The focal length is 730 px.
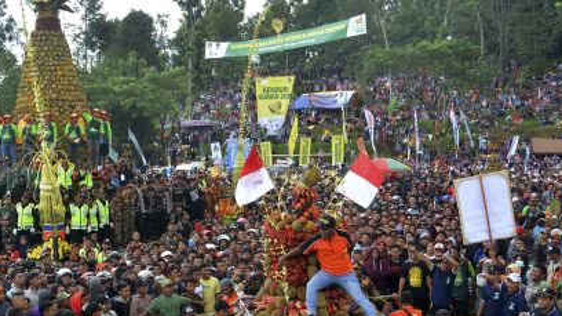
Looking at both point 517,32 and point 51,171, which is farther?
point 517,32

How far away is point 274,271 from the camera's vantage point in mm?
8070

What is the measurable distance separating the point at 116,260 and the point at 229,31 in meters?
43.3

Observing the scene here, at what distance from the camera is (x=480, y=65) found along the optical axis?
4425cm

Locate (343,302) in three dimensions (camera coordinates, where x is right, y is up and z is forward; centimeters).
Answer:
(64, -150, 761)

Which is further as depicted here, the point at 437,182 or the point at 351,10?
the point at 351,10

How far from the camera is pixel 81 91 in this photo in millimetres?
21575

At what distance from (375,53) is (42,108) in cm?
2696

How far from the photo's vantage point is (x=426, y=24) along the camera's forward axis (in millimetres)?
52500

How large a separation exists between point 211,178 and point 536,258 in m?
12.3

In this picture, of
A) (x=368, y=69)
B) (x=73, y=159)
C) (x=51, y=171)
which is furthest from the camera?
(x=368, y=69)

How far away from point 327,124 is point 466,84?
8725 millimetres

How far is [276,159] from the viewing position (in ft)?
122

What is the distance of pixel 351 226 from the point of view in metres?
14.1

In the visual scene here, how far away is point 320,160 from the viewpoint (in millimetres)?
33938

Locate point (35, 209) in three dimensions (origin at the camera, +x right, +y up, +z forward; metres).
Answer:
(-5.40, -1.12, 15.71)

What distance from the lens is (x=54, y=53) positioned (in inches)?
832

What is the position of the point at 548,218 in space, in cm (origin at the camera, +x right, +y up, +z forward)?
(556, -127, 1570)

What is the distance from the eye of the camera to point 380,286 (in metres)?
10.4

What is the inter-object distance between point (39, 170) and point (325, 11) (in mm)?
39143

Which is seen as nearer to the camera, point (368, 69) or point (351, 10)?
point (368, 69)

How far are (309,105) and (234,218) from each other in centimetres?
2885

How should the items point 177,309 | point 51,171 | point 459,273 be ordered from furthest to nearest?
point 51,171, point 459,273, point 177,309
